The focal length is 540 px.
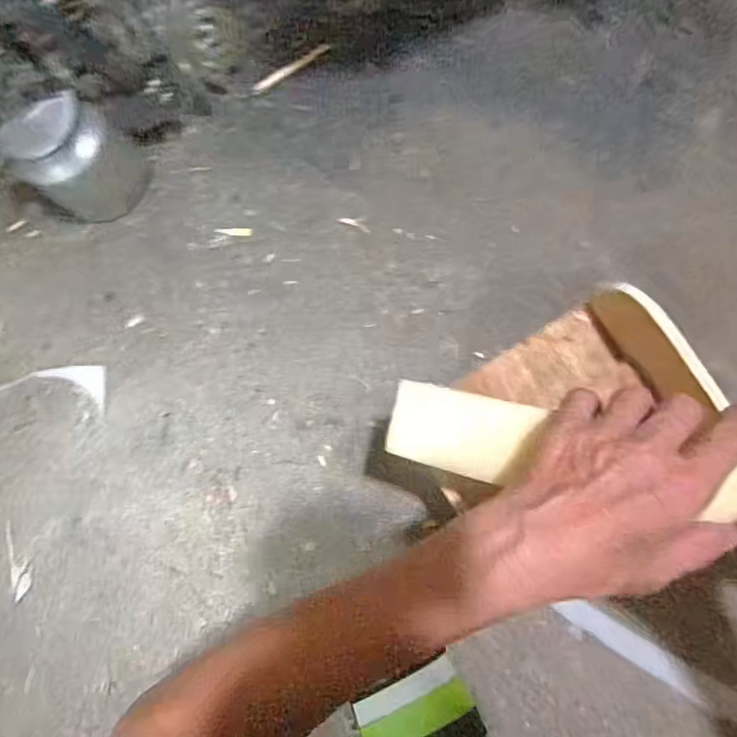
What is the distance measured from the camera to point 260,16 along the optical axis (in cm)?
60.0

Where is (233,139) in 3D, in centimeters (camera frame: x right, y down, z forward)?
(-14.7, -24.6, 59.0)

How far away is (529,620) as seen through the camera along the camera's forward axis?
497mm

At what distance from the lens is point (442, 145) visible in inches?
22.25

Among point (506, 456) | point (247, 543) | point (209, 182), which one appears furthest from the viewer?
point (209, 182)

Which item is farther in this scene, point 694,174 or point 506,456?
point 694,174

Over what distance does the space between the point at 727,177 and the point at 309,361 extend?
0.432m

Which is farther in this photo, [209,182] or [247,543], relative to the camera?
[209,182]

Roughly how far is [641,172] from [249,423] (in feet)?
1.513

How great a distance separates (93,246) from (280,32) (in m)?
0.308

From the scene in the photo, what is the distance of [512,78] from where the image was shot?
563 mm

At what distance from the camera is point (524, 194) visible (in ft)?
1.821

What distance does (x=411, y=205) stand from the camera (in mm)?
563

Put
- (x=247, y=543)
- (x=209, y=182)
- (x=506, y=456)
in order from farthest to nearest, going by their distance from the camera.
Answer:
(x=209, y=182), (x=247, y=543), (x=506, y=456)

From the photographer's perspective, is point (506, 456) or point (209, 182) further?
point (209, 182)

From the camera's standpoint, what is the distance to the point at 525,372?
1.700 feet

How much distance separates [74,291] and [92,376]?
98 mm

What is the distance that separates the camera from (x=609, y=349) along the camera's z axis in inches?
19.91

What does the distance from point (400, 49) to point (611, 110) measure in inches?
8.65

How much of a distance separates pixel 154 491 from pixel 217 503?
0.236 ft

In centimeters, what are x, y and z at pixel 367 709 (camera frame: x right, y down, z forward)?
(-0.1, 30.9, 46.7)

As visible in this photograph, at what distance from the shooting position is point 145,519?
0.550 m

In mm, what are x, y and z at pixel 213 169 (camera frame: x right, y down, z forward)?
(-170, -215, 590)
